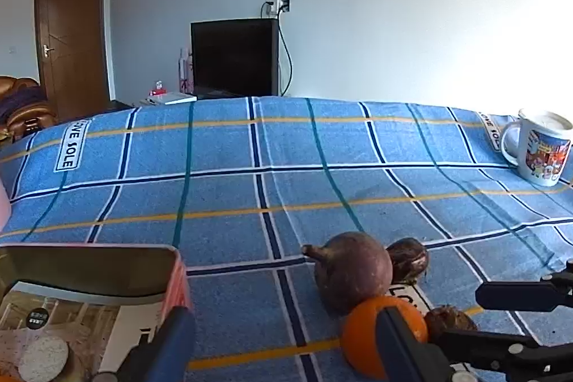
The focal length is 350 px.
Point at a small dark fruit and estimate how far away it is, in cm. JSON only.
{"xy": [351, 272], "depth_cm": 19.1}
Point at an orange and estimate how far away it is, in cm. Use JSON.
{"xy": [357, 336], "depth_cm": 16.4}
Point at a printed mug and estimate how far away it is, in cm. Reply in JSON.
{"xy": [543, 139], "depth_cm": 37.0}
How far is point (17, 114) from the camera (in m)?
2.295
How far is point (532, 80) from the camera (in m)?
0.882
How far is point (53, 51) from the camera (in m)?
3.017
